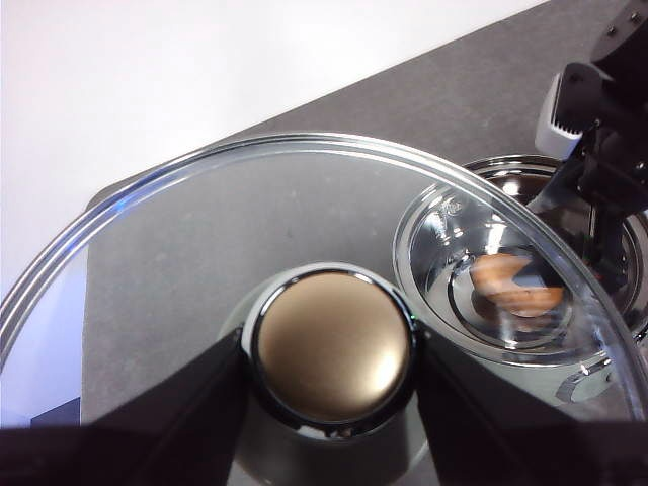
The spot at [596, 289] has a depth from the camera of 172 mm.
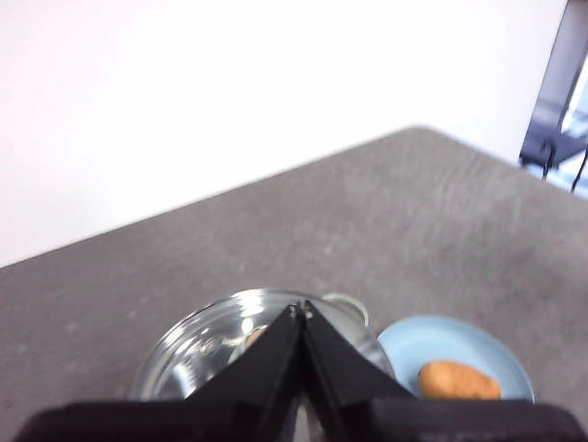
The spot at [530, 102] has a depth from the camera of 1556 mm.
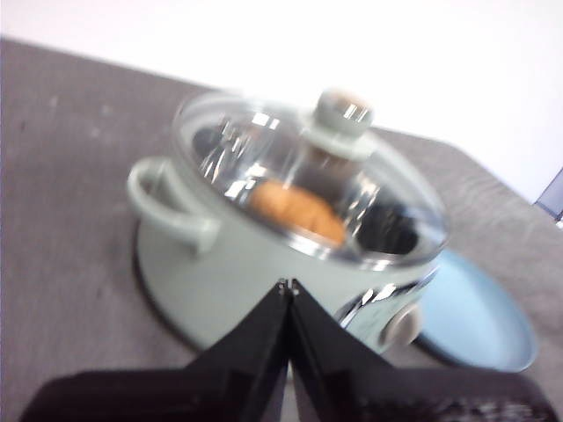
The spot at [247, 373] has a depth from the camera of 72 mm.
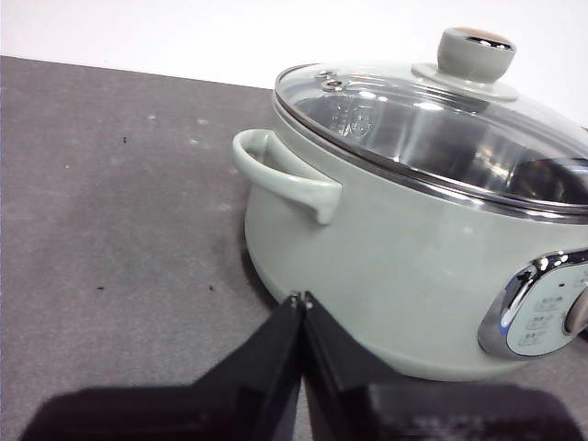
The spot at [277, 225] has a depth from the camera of 256 mm.
